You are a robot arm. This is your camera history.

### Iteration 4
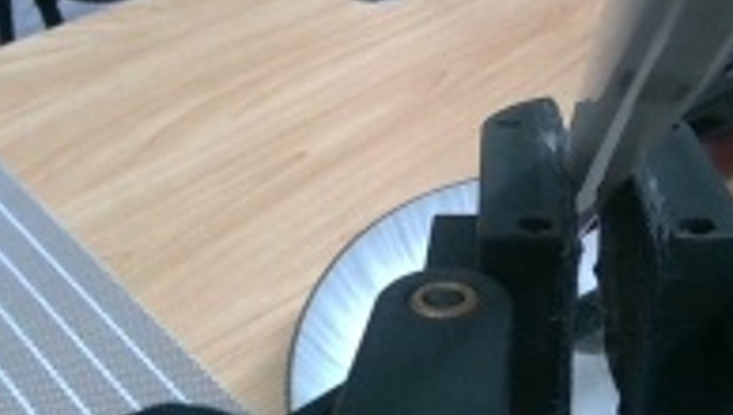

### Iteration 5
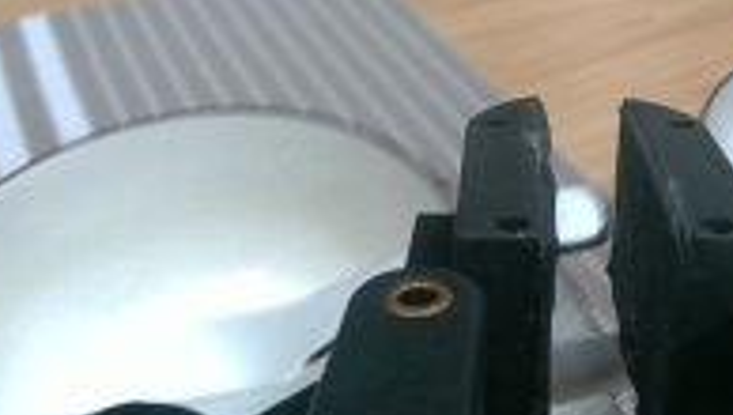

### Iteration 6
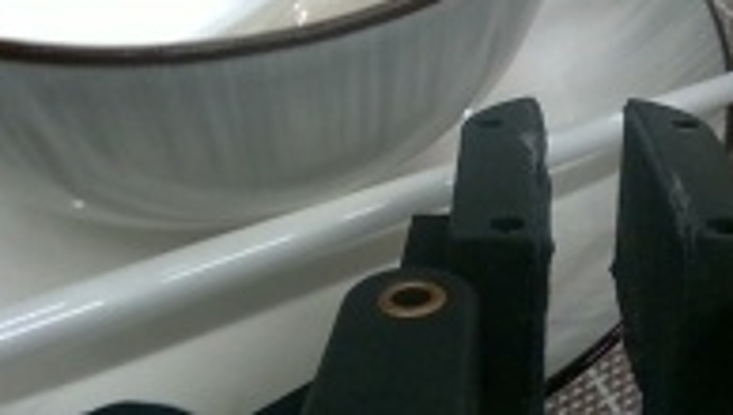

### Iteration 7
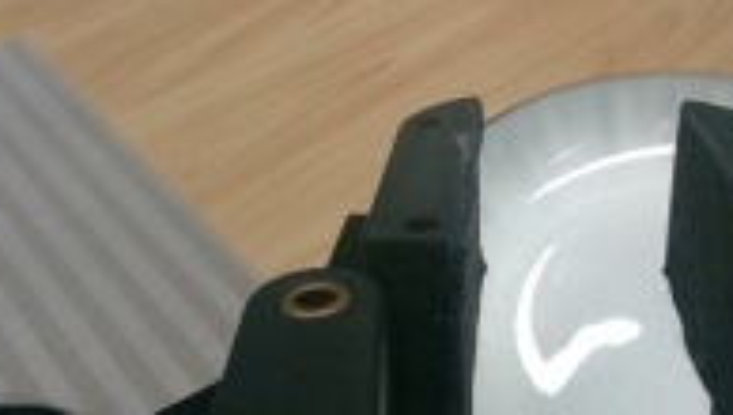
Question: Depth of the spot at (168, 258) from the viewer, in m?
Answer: 0.282

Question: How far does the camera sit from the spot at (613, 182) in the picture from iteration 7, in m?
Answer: 0.259

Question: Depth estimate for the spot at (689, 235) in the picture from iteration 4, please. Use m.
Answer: 0.070

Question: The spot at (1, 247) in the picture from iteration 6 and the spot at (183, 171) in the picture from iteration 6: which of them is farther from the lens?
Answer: spot at (1, 247) in the picture from iteration 6

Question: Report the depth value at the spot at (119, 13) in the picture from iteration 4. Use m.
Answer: 0.512

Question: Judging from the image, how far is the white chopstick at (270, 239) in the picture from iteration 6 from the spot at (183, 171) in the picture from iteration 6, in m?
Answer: 0.013

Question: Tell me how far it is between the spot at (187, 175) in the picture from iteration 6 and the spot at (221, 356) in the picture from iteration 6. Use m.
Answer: 0.048

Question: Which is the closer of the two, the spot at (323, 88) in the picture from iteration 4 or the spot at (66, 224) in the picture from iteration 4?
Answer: spot at (66, 224) in the picture from iteration 4

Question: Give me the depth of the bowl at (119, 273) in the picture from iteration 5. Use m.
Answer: 0.213

